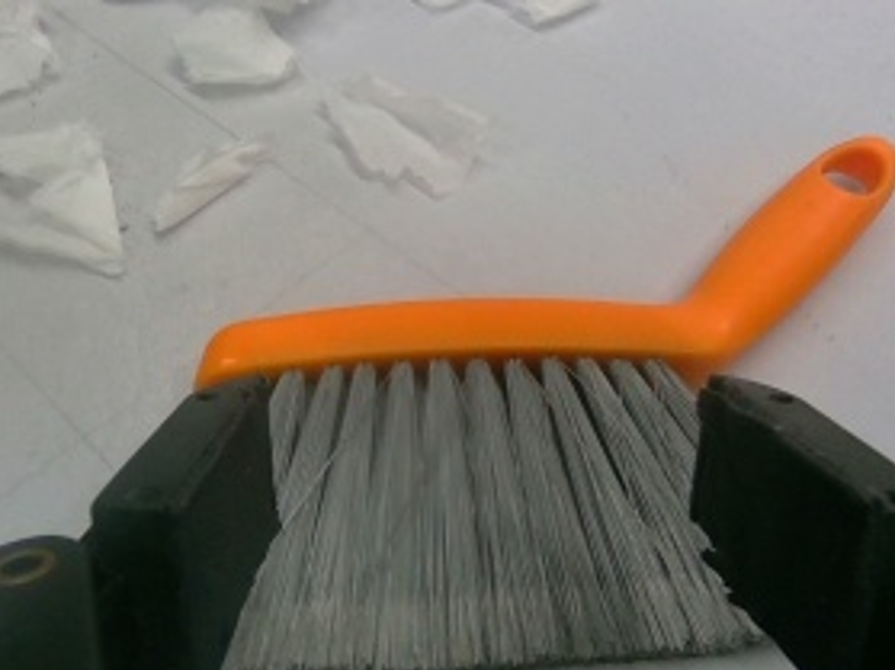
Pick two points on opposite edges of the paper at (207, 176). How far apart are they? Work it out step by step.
Actual span: about 3.8 cm
Edges: (155, 212), (258, 141)
Span in pixels = sqrt((258 - 155)^2 + (212 - 141)^2) = 125 px
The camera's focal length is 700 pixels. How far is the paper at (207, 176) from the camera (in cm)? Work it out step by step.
Depth = focal length * actual span / span in pixels = 700 * 3.8 / 125 = 21.3 cm
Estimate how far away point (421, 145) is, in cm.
21.5
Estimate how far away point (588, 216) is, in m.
0.201
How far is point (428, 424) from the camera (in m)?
0.143
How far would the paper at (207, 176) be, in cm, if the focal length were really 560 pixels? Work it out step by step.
Depth = focal length * actual span / span in pixels = 560 * 3.8 / 125 = 17.0 cm
